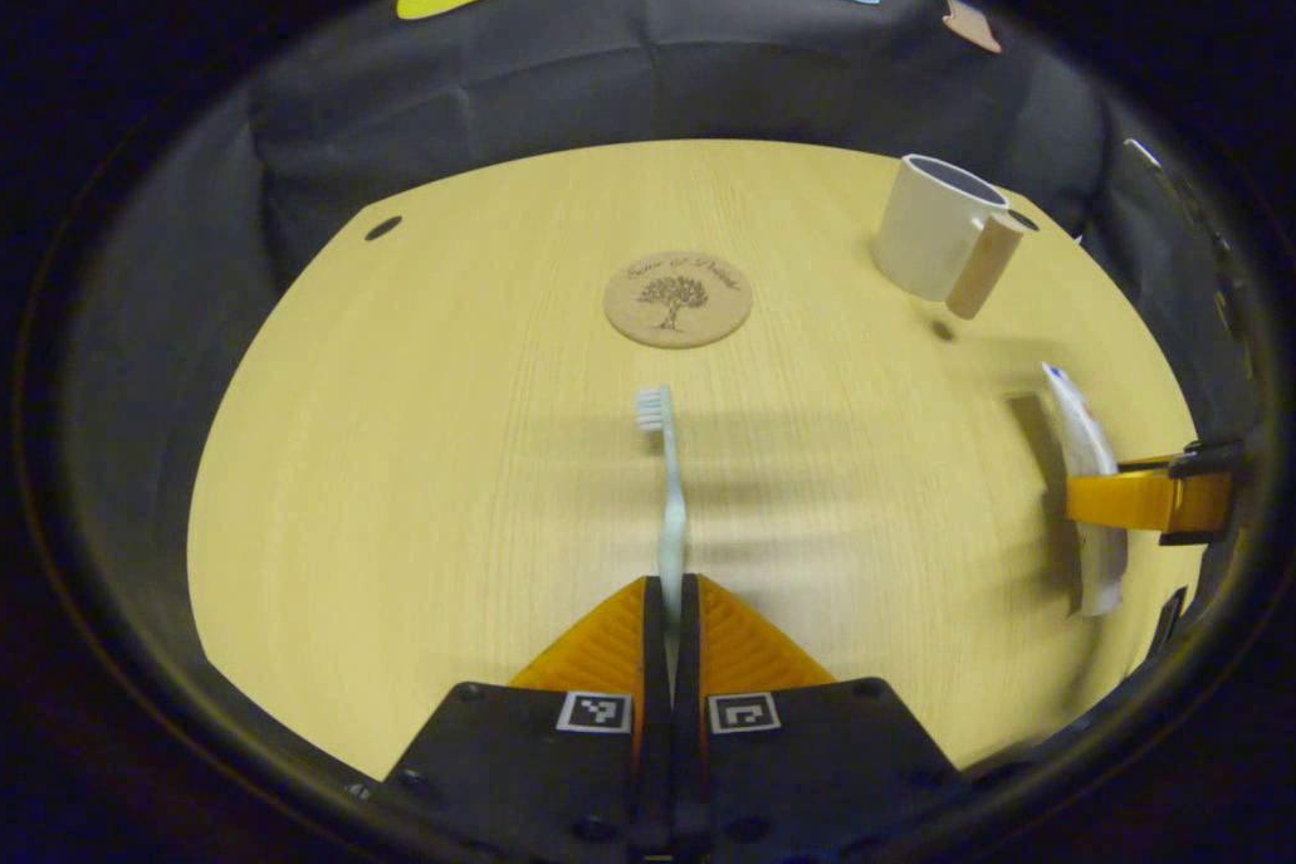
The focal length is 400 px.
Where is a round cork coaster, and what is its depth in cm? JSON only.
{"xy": [678, 299], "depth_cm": 25.3}
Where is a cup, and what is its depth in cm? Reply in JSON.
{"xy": [947, 243], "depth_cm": 20.7}
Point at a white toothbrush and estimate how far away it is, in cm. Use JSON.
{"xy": [655, 421], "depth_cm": 18.3}
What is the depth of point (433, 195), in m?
0.408
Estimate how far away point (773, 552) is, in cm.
17.3
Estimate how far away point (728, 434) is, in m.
0.205
